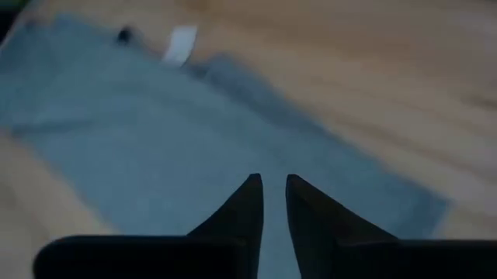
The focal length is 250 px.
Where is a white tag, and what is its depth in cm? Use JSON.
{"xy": [182, 43], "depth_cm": 30.3}
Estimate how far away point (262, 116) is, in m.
0.242
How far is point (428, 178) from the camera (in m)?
0.183
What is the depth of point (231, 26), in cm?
28.2
